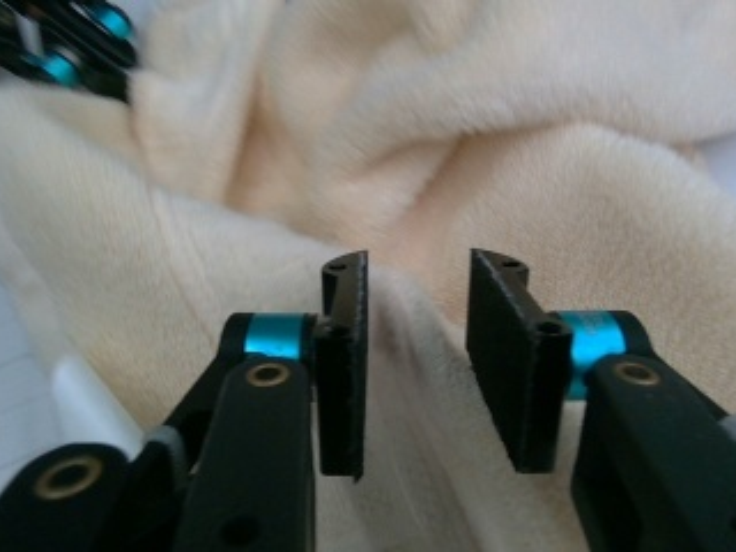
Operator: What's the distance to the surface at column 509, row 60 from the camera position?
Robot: ~0.143 meters
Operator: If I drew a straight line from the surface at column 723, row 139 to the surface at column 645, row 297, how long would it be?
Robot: ~0.126 meters
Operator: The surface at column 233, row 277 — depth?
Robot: ~0.149 meters
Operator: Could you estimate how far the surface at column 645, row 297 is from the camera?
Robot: ~0.117 meters
